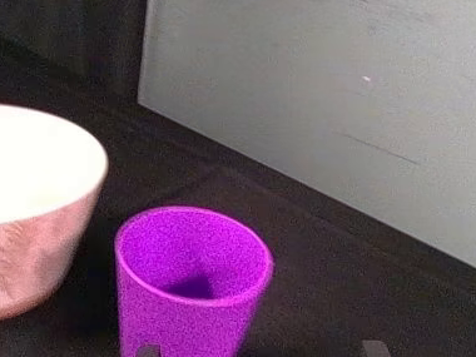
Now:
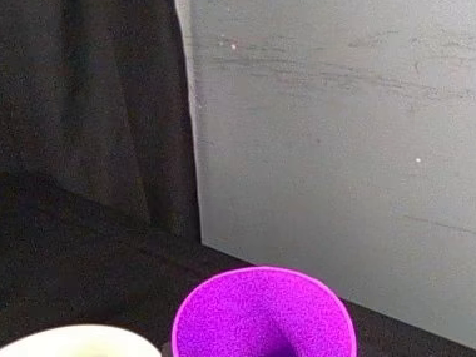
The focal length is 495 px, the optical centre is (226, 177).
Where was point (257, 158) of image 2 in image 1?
[208, 55]
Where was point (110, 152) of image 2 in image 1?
[56, 17]
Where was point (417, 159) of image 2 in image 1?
[365, 78]
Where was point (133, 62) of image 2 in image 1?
out of view
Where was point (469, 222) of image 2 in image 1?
[399, 146]
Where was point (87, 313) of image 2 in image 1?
hidden
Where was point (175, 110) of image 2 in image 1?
out of view
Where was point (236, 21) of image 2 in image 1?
out of view
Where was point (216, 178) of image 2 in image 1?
[162, 71]
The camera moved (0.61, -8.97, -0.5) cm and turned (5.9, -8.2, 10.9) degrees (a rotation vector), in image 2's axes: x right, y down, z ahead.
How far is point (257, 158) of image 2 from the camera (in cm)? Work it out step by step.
Match in image 1: (208, 55)
Lens distortion: small
Without the rotation = (208, 55) rotated by (-5.9, 8.2, -10.9) degrees = (261, 106)
Shift in y = 106 - 158 = -52 px
Pixels from centre = 106 - 177 = -71 px
Depth = (focal length × move down - pixels from centre × move ahead) / shift = (495 × (-8.97) - (-71) × (-0.5)) / (-52) = (-4440.15 - 35.5) / (-52) = -4475.65 / (-52) = 86.1 cm
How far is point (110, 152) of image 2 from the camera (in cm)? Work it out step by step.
Match in image 1: (56, 17)
Lens distortion: small
Without the rotation = (56, 17) rotated by (-5.9, 8.2, -10.9) degrees = (114, 103)
Shift in y = 103 - 152 = -49 px
Pixels from centre = 103 - 177 = -74 px
Depth = (focal length × move down - pixels from centre × move ahead) / shift = (495 × (-8.97) - (-74) × (-0.5)) / (-49) = (-4440.15 - 37) / (-49) = -4477.15 / (-49) = 91.4 cm
